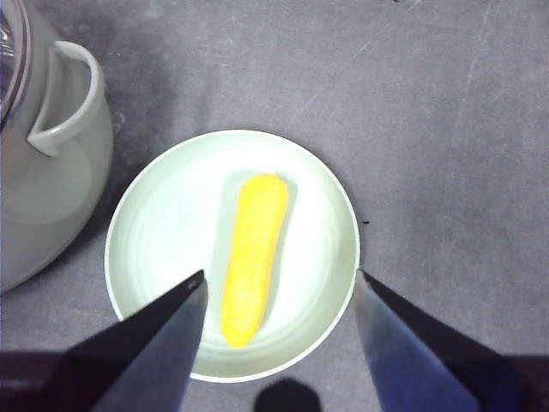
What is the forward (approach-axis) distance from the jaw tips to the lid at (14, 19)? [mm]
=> About 148 mm.
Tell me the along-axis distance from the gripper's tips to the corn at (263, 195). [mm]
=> About 165 mm.
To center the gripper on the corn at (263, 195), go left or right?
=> Left.
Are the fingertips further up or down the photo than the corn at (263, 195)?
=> Down.
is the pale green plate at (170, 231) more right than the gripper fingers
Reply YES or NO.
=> NO.
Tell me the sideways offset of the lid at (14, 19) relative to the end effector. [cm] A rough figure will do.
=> Left by 16 cm.
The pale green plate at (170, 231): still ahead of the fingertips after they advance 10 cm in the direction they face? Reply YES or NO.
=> YES.
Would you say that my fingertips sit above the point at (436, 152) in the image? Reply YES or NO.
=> NO.
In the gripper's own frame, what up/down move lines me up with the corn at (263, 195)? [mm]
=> Down by 28 mm.
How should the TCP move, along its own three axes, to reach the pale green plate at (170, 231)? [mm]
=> Left by 93 mm, down by 66 mm and forward by 181 mm.
